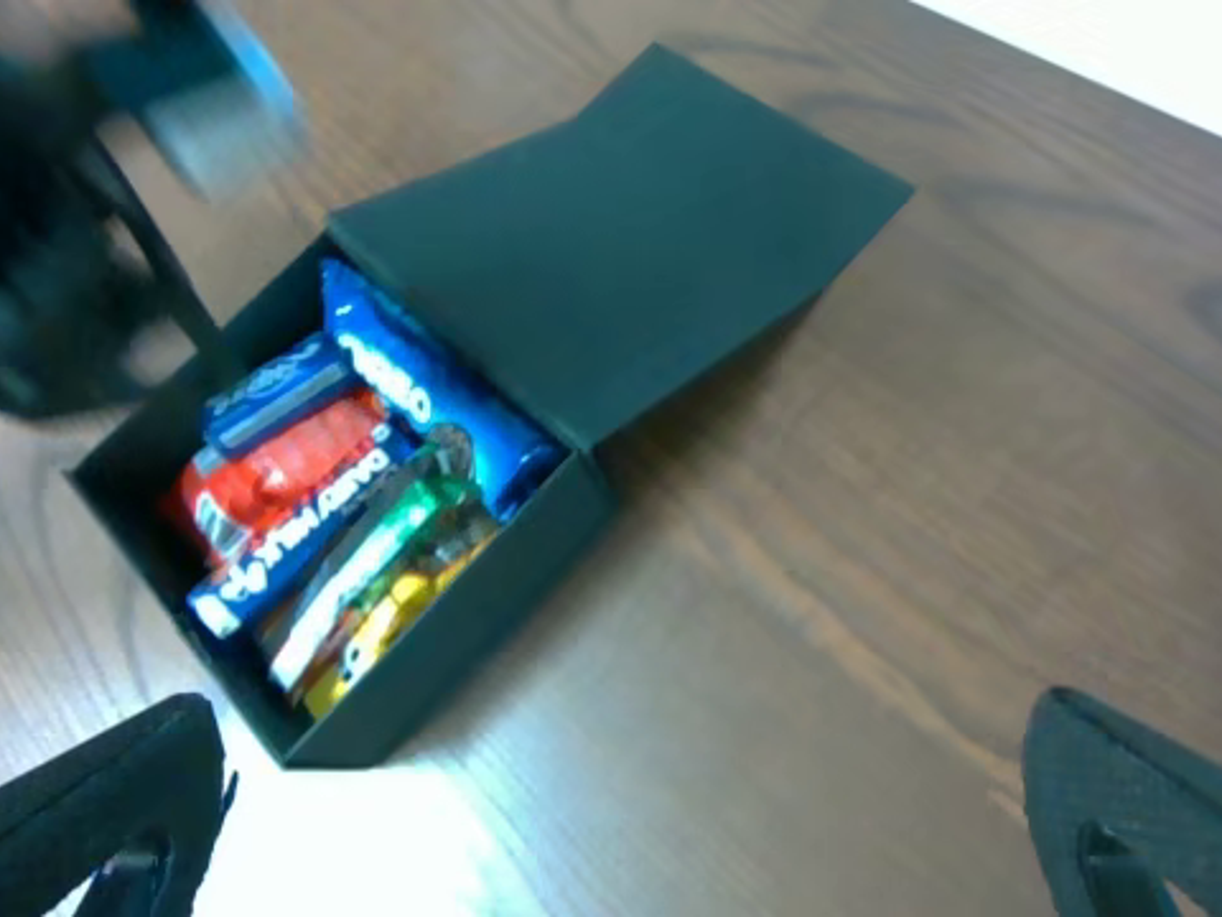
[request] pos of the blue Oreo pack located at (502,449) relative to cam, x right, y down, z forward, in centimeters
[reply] [-4.8, -0.2, 36.3]
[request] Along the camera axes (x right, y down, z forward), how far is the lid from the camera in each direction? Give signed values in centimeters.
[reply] [0.2, -11.2, 44.5]
